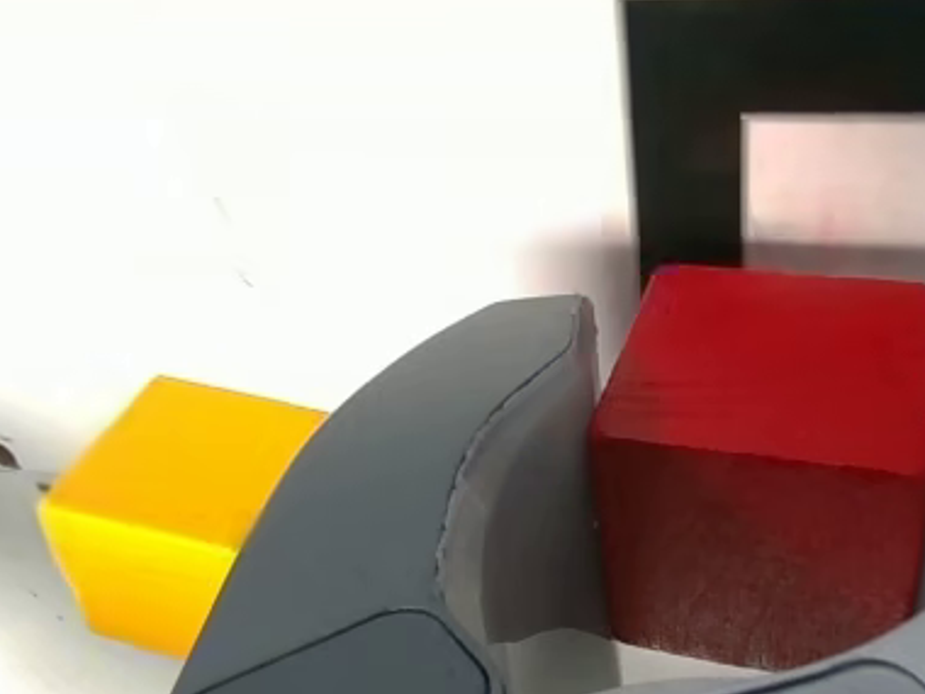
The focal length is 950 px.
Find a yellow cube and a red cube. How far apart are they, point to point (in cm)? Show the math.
Yellow cube: pixel (178, 505), depth ≈ 17.7 cm
Red cube: pixel (770, 461), depth ≈ 10.7 cm
Offset across the image ≈ 9.8 cm
Depth offset = 17.7 − 10.7 = 7.0 cm
Total distance = √(offset across the image² + depth offset²) = √(9.8² + 7.0²) = 12.0 cm
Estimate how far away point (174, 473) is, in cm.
18.2
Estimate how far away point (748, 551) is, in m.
0.114
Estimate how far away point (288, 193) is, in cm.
16.7
